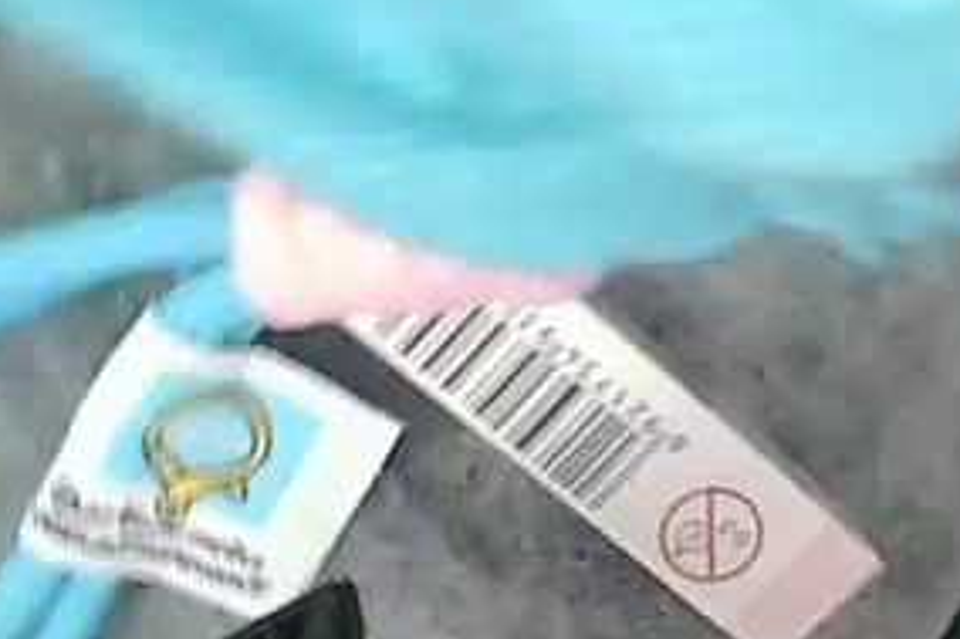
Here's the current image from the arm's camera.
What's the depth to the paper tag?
14.5 centimetres
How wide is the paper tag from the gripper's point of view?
1.6 centimetres
